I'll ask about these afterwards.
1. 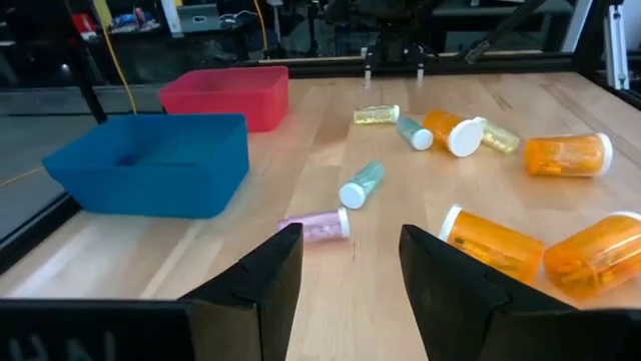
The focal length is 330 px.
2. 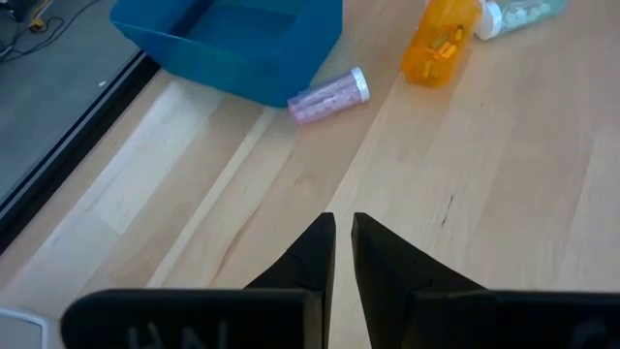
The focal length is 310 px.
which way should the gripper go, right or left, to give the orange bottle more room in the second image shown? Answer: Left.
